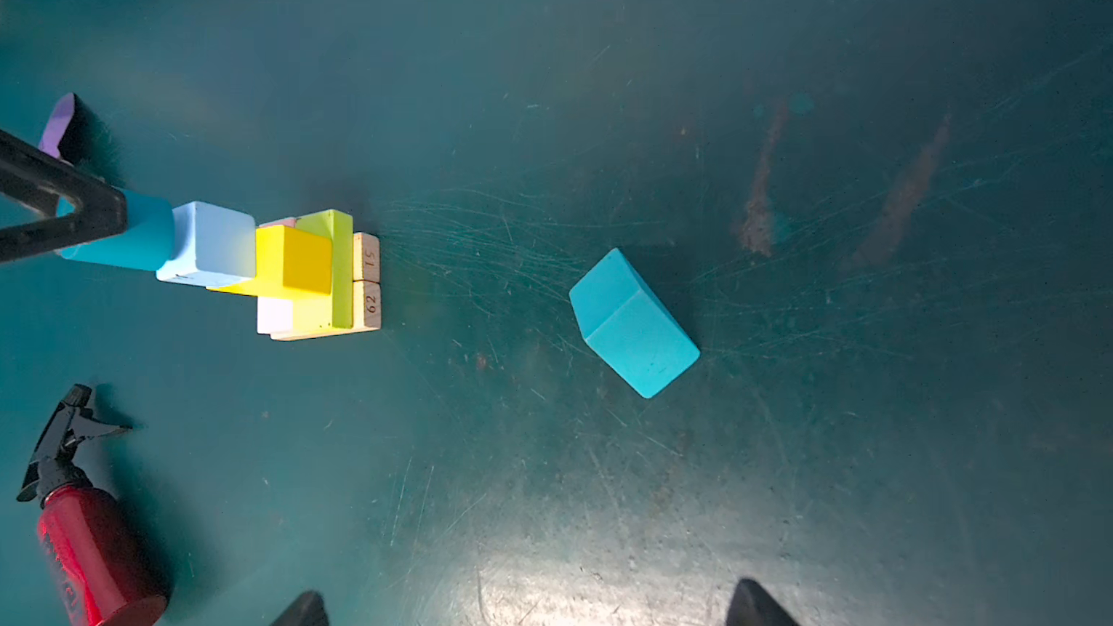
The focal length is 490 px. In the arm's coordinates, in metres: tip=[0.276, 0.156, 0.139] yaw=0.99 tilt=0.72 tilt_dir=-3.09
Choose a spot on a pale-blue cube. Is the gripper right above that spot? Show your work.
Pale-blue cube: pixel (628, 326)
Going straight down, the gripper lands at: (648, 487)
Offset right in the image ≈ -0.001 m
Offset up in the image ≈ 0.062 m
Image right, in the arm's axes = (cos(yaw), sin(yaw)) = (cos(0.99), sin(0.99)) = (0.549, 0.836)
Image up, in the arm's axes = (-sin(yaw), cos(yaw)) = (-0.836, 0.549)
Move = offset right × image right + offset up × image up = -0.001 × (0.549, 0.836) + 0.062 × (-0.836, 0.549) = (-0.052, 0.033) m
Goal = tip + move = (0.276, 0.156) + (-0.052, 0.033) = (0.224, 0.189) m
Distance to move = √((-0.052)² + 0.033²) = 0.062 m
Lined up (within 0.02 m)? 0.062 ≥ 0.02, so no
